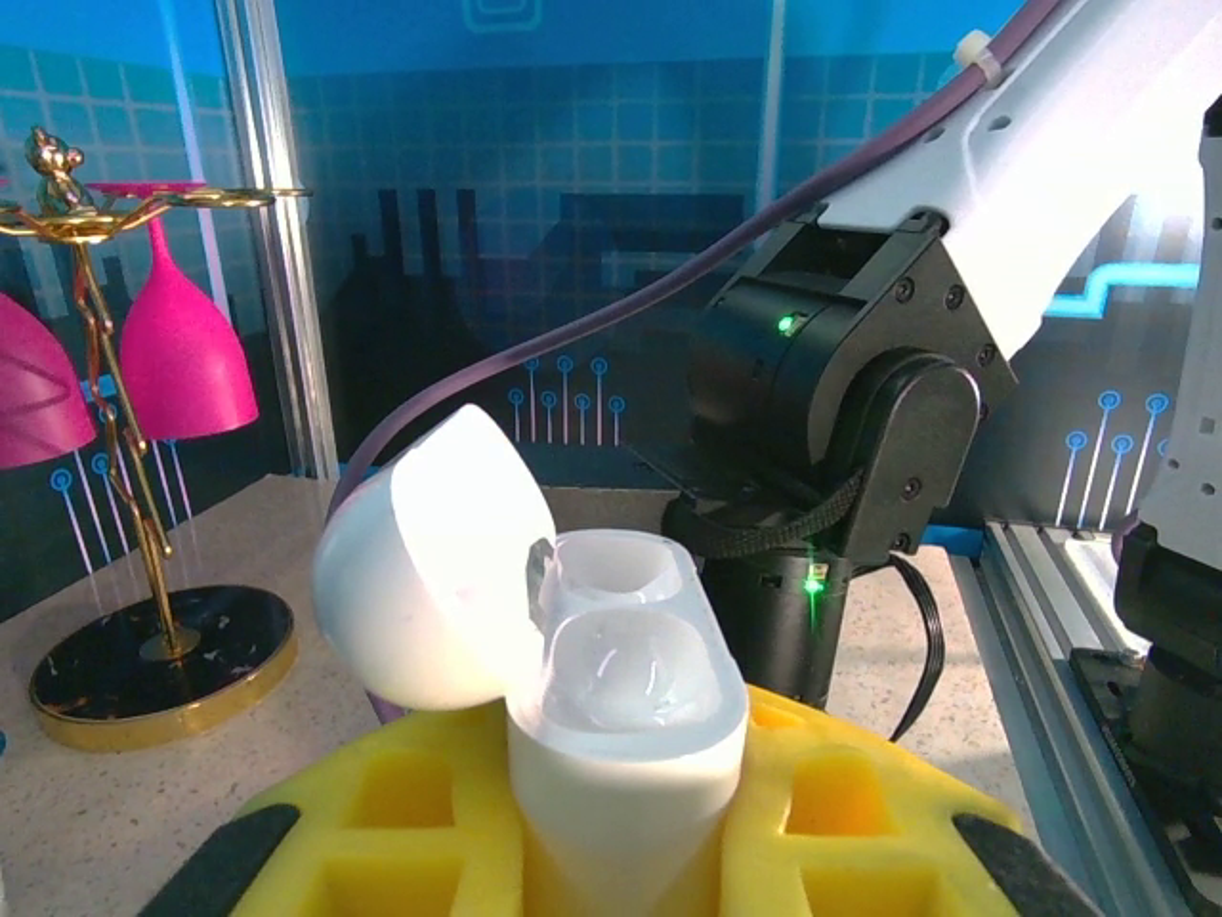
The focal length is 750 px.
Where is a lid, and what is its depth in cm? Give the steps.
Location: (421, 564)
Edge pixels: (370, 479), (516, 668)
Size in the image = √((516 − 370)² + (668 − 479)²) = 239 px
Physical size ≈ 2.1 cm
Depth = focal length × physical size / size in the image = 750 × 2.1 / 239 = 6.6 cm
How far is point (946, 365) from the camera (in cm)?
18.0
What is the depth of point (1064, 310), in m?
0.623
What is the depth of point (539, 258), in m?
0.734
